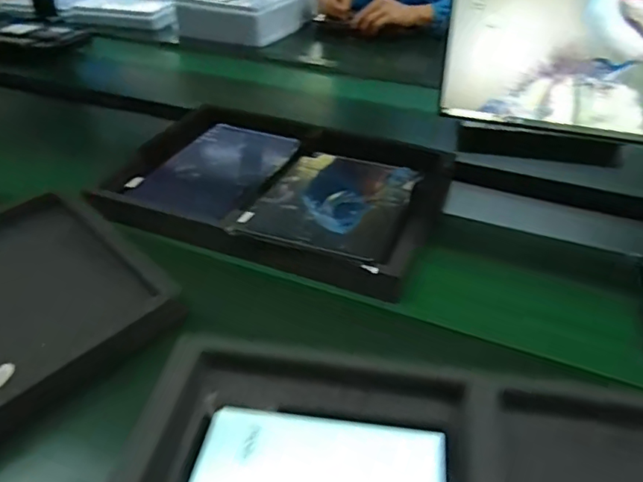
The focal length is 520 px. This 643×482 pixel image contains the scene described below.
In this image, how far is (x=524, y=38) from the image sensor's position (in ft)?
2.031

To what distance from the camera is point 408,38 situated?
1237 mm

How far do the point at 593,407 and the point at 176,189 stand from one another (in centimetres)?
54.5

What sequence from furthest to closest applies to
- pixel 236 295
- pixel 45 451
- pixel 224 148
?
1. pixel 224 148
2. pixel 236 295
3. pixel 45 451

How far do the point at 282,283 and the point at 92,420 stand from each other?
0.776 feet

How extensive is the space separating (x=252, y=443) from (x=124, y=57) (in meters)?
1.172

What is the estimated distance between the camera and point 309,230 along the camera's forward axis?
1.947ft

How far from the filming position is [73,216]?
614 mm

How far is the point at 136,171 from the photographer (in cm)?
72.3

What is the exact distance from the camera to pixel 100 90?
127.9cm

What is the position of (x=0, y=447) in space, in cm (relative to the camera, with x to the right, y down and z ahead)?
(-27.0, 17.3, 43.9)

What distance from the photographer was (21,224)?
0.618 m

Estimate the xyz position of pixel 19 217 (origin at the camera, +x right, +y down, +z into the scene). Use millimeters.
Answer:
(-363, -28, 626)

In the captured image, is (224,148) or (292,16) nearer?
(224,148)

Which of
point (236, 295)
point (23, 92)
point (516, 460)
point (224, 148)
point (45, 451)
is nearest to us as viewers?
point (516, 460)

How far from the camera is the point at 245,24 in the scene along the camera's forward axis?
1192 mm

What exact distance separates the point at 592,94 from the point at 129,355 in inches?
23.45

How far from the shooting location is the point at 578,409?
33.7cm

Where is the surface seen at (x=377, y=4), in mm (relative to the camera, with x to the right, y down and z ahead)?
(134, -561, 1238)

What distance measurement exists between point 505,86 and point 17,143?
0.922m

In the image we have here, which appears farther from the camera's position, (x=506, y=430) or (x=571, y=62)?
(x=571, y=62)

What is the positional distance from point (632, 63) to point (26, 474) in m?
0.741

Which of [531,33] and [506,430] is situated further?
[531,33]
